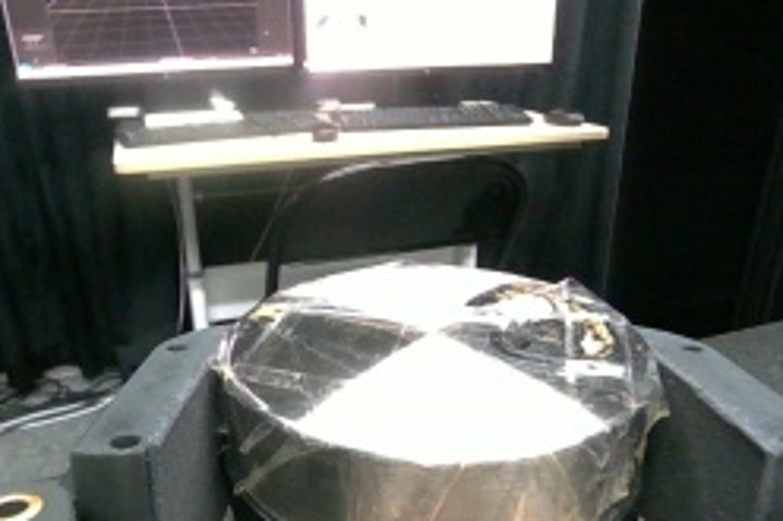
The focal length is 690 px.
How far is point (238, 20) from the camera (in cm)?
163.0
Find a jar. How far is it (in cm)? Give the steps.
Location: (443, 393)
Opposite edges: (235, 491), (636, 491)
Size in the image = 636 - 235 = 401 px
Real size: about 4.6 cm
Depth = focal length * real size / size in the image = 690 * 4.6 / 401 = 7.9 cm
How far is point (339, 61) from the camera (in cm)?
171.2
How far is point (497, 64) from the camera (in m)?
1.758
